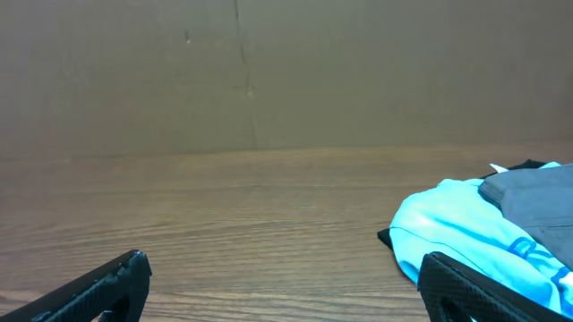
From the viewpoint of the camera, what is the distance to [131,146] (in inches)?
25.82

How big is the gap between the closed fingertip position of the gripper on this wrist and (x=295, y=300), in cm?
22.8

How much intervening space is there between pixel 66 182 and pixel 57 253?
0.803 feet

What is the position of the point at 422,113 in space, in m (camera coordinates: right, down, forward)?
(0.276, -0.093, 0.577)

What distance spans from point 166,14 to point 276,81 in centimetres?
23.2

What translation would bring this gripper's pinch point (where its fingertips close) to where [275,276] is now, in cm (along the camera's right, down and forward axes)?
(-0.9, 9.7, 23.0)

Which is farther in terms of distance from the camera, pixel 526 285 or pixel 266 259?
pixel 266 259

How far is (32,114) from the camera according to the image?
63.8 centimetres

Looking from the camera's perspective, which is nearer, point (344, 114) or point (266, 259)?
point (266, 259)

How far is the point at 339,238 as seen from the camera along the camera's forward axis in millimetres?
373

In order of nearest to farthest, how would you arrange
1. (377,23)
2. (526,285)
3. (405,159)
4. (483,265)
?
(526,285) < (483,265) < (377,23) < (405,159)

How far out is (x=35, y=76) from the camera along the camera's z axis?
0.60m

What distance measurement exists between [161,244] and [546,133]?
2.418ft

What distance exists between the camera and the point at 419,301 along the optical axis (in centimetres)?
28.1

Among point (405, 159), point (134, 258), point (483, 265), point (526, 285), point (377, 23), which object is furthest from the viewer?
point (405, 159)

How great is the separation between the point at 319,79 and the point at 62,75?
52.6 centimetres

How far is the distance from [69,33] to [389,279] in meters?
0.69

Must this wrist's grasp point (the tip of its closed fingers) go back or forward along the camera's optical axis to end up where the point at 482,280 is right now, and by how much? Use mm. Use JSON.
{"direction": "back", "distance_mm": 25}

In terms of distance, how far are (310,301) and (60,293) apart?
0.27 meters

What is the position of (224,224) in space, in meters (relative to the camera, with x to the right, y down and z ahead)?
(-0.086, 0.093, 0.419)

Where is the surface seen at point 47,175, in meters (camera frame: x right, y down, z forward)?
(-0.504, 0.034, 0.614)

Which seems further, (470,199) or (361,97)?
(361,97)

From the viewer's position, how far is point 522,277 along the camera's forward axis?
0.822 feet

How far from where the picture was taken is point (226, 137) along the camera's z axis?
631mm

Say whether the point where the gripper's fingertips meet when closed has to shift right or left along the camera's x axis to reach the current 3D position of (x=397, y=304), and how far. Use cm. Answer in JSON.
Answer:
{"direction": "right", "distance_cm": 11.0}

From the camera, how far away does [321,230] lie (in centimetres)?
39.0

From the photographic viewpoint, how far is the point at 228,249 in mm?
370
